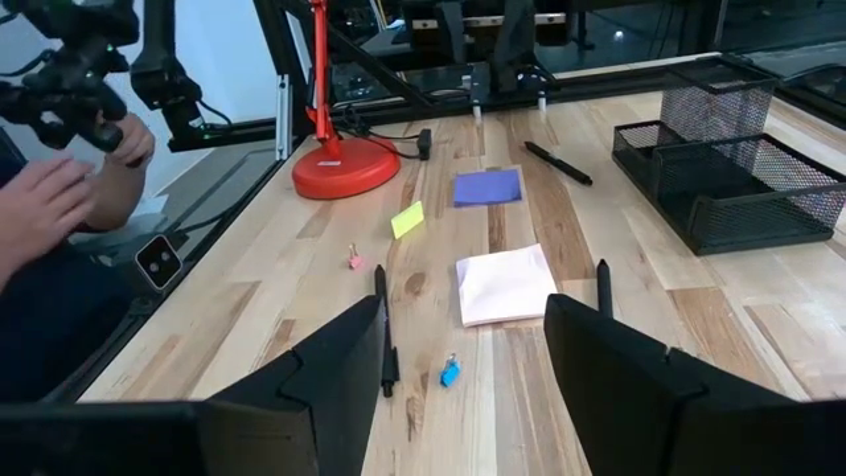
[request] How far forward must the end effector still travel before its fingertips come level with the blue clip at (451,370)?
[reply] 145 millimetres
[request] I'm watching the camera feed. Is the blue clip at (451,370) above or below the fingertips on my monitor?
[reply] below
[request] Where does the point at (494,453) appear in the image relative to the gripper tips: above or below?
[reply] below
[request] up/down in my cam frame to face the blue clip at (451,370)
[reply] down
